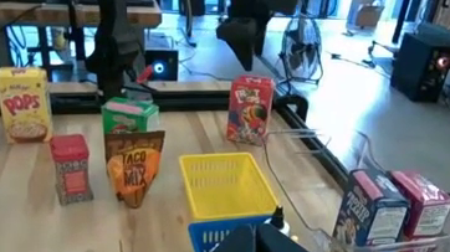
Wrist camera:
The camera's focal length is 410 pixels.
To fit around the brown taco-mix pouch at (x=133, y=149), the fingers should spread 6.8 cm.
